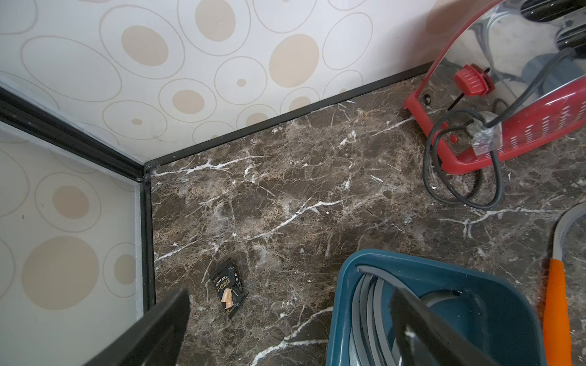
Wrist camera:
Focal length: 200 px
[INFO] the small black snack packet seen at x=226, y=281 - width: 1.7 inches.
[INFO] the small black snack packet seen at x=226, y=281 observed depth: 14.2 inches.
